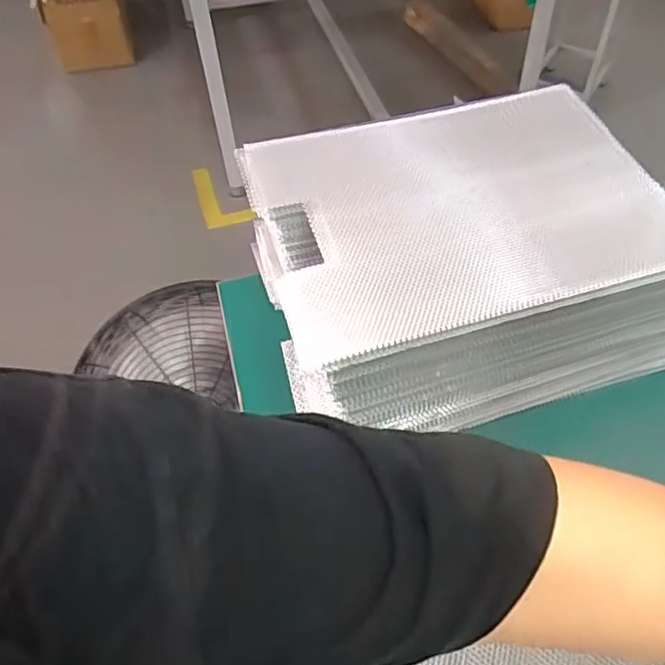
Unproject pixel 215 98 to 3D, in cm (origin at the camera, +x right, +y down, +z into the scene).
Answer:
(-34.2, -69.8, 186.6)

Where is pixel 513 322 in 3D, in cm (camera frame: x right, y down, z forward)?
(13.4, -0.8, 45.8)

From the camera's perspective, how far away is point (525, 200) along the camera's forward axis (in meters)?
0.538

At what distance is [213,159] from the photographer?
2.032 m

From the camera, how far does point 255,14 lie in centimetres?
224.4

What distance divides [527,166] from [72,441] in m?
0.457

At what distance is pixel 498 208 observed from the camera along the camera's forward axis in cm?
54.1

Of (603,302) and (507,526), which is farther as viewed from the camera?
(603,302)

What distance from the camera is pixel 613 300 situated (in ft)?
1.558

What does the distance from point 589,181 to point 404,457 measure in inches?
14.59

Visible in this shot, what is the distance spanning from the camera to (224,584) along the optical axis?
8.98 inches

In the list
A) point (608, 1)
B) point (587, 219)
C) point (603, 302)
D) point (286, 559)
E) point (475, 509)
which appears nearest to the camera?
point (286, 559)

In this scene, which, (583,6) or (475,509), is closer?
(475,509)

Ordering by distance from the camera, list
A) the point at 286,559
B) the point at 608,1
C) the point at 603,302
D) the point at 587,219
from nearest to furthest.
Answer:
the point at 286,559, the point at 603,302, the point at 587,219, the point at 608,1

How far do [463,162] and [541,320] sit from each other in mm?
179

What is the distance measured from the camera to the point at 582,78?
6.549 ft

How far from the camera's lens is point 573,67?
1965mm

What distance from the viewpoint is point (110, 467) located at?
219 mm

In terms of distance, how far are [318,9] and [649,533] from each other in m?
2.612

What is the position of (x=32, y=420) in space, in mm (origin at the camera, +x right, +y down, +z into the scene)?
(-95, 27, 215)

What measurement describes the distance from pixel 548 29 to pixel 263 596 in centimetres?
206.9

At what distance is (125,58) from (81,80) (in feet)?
0.616

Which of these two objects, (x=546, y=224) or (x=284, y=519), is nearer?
(x=284, y=519)
